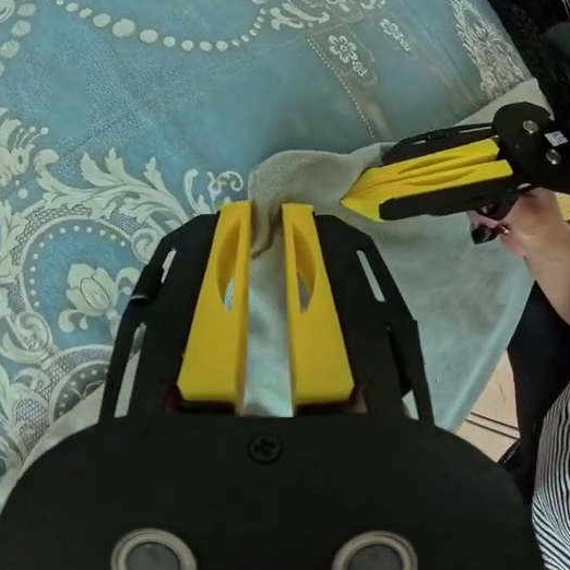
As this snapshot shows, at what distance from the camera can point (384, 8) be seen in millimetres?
256

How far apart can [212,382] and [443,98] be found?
382 millimetres

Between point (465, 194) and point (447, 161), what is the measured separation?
2.5 cm

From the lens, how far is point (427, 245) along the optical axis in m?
0.254

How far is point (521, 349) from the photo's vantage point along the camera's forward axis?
37.7cm

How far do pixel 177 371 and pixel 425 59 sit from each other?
1.328 feet

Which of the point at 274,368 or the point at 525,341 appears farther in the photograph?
the point at 525,341

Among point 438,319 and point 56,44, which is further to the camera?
point 438,319

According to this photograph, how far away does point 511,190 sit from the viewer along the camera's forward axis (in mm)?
143

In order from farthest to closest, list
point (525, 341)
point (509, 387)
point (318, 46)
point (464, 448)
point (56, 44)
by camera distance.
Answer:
point (509, 387)
point (525, 341)
point (318, 46)
point (56, 44)
point (464, 448)

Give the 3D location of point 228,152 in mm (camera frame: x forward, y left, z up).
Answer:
(189, 38, 88)

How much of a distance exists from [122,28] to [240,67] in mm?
95

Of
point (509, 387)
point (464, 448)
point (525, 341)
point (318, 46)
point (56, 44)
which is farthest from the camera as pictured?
point (509, 387)

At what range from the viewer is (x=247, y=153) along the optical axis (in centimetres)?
19.4

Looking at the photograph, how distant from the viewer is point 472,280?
0.278m

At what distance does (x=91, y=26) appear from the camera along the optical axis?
0.135 m

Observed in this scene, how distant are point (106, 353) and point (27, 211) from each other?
9.7 centimetres

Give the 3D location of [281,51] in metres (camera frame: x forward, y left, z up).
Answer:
(0.201, 0.001, 0.187)

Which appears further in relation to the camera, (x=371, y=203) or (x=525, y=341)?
(x=525, y=341)

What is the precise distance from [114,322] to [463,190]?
21.5 cm

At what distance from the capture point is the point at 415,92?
268 millimetres

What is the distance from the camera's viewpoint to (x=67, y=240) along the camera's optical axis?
15.0cm

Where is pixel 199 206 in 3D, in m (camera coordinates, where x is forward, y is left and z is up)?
(0.183, 0.054, 0.048)
